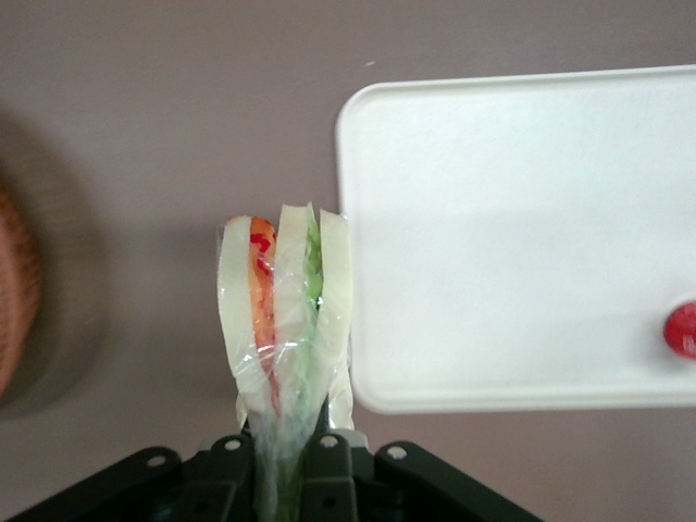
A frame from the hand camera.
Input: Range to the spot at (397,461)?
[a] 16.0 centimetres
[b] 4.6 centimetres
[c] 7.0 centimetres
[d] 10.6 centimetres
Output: d
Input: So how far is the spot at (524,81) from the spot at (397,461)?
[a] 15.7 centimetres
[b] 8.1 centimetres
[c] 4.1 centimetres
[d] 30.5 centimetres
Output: d
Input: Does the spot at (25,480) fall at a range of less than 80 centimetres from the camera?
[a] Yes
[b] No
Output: a
